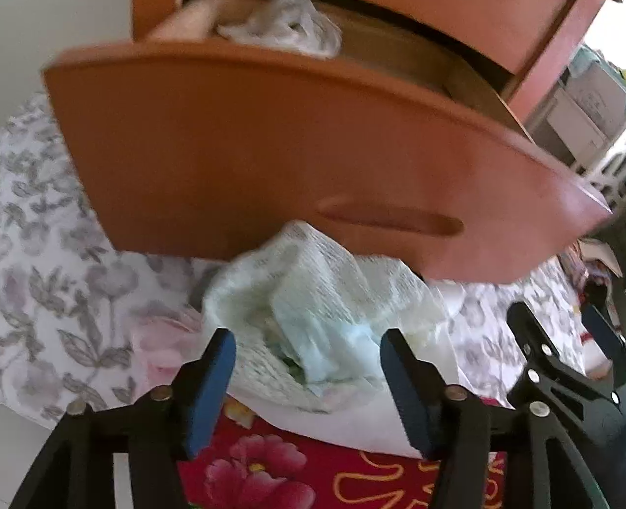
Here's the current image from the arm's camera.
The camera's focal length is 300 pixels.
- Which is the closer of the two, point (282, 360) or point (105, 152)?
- Looks like point (105, 152).
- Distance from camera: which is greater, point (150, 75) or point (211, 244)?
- Point (211, 244) is the more distant one.
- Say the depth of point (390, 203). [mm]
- About 158 mm.
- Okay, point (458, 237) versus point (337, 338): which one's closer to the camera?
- That would be point (337, 338).
